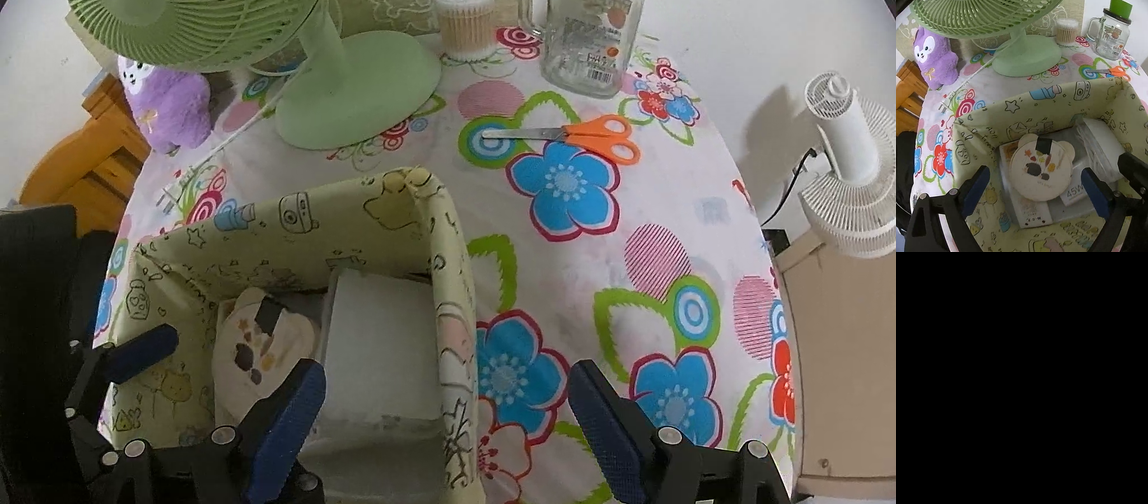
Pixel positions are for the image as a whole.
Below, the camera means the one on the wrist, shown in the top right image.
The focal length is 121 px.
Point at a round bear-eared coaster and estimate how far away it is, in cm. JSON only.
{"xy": [1041, 169], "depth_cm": 13.5}
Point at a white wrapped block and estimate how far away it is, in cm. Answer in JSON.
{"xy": [1102, 145], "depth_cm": 11.2}
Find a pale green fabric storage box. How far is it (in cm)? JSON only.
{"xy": [1049, 100], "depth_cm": 10.7}
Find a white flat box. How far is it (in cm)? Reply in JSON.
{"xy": [1033, 212], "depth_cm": 13.1}
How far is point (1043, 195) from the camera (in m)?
0.127
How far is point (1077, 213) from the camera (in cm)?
14.2
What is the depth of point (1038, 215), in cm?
12.9
